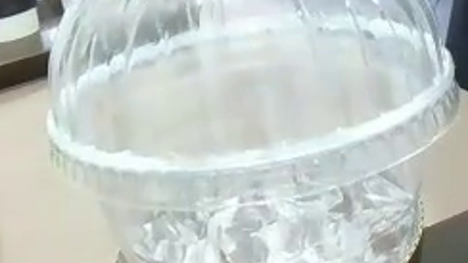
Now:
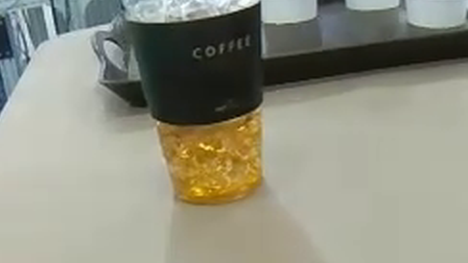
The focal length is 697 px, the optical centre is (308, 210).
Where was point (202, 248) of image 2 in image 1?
out of view
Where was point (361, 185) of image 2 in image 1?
[26, 159]
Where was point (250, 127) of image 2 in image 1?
out of view
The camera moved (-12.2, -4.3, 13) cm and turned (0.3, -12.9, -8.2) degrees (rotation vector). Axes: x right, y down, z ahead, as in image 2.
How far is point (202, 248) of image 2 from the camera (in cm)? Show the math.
Same point in image 1: out of view, so can't triangulate
Depth: about 36.7 cm
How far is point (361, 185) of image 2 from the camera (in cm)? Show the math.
Same point in image 1: (26, 159)
Lens distortion: too large to triangulate
Depth: about 41.1 cm
